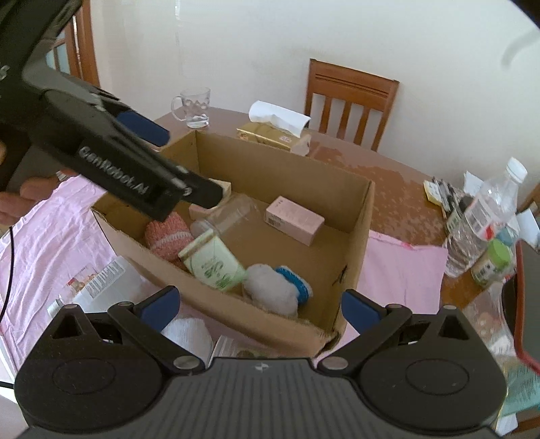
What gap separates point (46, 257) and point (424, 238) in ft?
2.180

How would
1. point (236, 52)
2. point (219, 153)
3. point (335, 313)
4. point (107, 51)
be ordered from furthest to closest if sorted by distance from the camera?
1. point (107, 51)
2. point (236, 52)
3. point (219, 153)
4. point (335, 313)

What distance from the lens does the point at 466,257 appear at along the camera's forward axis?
0.290 metres

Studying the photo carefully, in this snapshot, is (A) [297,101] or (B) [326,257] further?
(A) [297,101]

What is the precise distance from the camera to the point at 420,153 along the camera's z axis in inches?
37.18

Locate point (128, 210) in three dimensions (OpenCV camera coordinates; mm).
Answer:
(-180, -28, 305)

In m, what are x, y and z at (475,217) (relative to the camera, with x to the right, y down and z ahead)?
(0.300, -0.020, 0.256)

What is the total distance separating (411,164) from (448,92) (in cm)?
39.8

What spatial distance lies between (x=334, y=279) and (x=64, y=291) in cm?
35.8

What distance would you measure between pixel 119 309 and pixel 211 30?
1.387 metres

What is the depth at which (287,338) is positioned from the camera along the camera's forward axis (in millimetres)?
198

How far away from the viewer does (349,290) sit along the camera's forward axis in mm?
127

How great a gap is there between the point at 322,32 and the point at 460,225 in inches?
37.89

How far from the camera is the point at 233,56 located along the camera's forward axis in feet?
3.372

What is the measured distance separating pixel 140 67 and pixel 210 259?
5.579ft

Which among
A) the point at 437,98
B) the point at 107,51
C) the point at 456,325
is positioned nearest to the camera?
the point at 456,325

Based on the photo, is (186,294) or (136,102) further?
(136,102)

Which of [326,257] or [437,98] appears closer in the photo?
[326,257]

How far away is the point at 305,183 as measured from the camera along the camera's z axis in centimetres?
35.2

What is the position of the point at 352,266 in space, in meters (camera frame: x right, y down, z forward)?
(0.092, 0.035, 0.242)

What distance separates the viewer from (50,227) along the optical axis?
35.1 cm

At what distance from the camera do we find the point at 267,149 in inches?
13.47

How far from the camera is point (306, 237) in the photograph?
1.141ft
